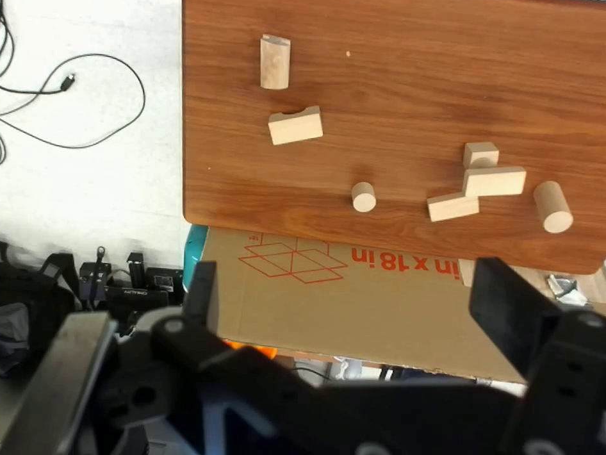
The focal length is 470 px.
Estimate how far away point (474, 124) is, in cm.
56.2
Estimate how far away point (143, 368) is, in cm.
11.0
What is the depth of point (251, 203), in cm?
65.7
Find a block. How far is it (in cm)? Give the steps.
Position in the image: (294, 127)
Edges: (270, 130), (320, 120)
Span in pixels = sqrt((320 - 270)^2 + (130 - 120)^2) = 51 px
Actual span ≈ 6.1 cm
Depth = focal length * actual span / span in pixels = 470 * 6.1 / 51 = 56.2 cm
